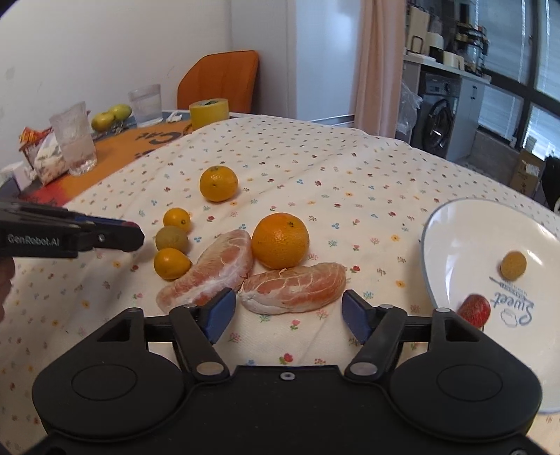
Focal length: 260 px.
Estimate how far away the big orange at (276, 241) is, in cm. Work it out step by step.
Actual size ≈ 4.2 cm
Edges: (251, 241), (309, 241)
Size in pixels = 309 - 251 = 58 px
Distance from the camera = focal length * actual size / size in pixels = 260 * 4.2 / 58 = 18.8 cm
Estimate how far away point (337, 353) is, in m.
0.14
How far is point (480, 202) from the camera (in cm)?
20.1
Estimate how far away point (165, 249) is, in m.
0.18
